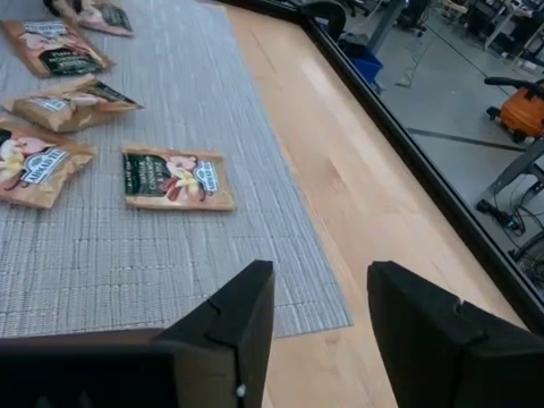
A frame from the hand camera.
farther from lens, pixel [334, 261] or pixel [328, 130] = Pixel [328, 130]
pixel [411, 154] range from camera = 42.5 centimetres
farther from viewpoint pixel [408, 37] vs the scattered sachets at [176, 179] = Pixel [408, 37]
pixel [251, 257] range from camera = 25.2 centimetres
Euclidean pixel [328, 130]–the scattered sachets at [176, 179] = 20.9 centimetres
